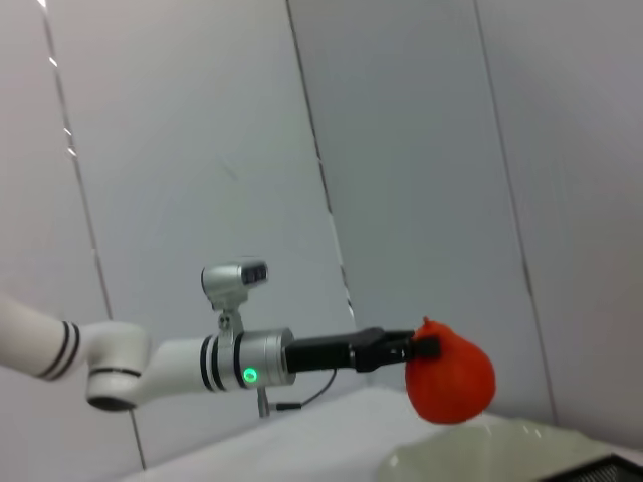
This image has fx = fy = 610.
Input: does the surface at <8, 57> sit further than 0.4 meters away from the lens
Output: Yes.
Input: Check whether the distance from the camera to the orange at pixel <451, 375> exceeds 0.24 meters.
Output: Yes.
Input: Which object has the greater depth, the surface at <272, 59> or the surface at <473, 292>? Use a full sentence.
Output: Of the surface at <272, 59> and the surface at <473, 292>, the more remote from the camera is the surface at <272, 59>.
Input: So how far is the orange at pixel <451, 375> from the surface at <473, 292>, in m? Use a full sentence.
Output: distance from the orange at pixel <451, 375> to the surface at <473, 292> is roughly 0.268 meters
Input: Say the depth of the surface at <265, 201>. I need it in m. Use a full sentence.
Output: The surface at <265, 201> lies at roughly 1.024 meters from the camera.
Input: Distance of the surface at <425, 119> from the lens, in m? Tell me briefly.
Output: The surface at <425, 119> sits 0.840 meters from the camera.
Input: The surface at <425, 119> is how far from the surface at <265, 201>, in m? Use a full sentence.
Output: The distance from the surface at <265, 201> to the surface at <425, 119> is 0.318 meters.
